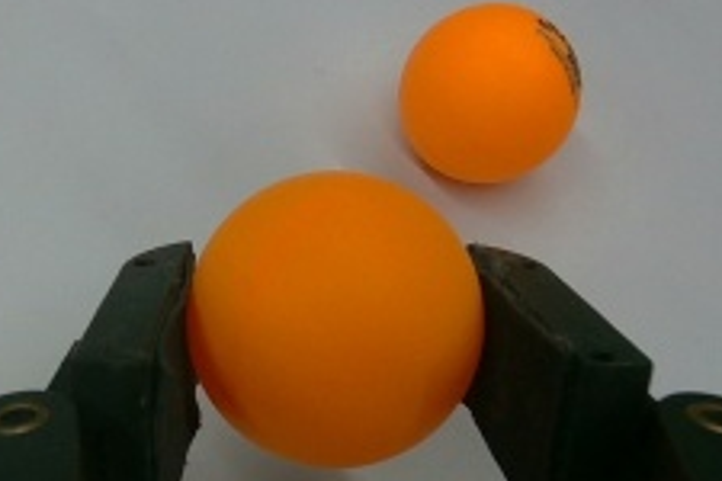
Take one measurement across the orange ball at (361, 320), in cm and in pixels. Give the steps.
True span ≈ 3.3 cm
Opposite edges: (187, 320), (482, 320)
Span in the image = 482 − 187 = 295 px
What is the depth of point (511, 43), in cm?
14.2
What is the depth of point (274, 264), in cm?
7.1
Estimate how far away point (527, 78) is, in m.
0.140
